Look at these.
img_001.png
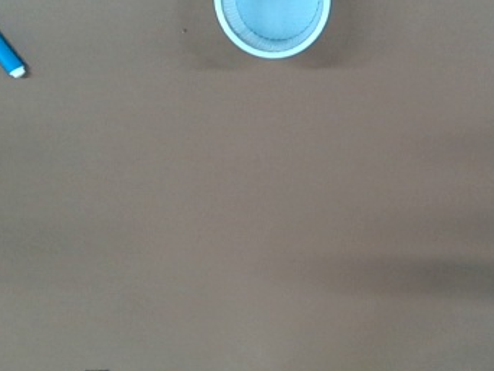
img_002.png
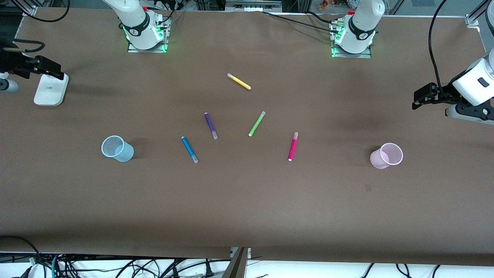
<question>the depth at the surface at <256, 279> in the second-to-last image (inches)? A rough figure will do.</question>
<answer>25 inches</answer>
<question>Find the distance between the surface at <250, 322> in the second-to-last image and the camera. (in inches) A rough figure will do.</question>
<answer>25 inches</answer>
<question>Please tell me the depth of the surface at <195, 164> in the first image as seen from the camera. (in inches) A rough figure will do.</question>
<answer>23 inches</answer>
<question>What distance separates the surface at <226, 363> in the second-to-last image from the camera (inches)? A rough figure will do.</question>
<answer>26 inches</answer>
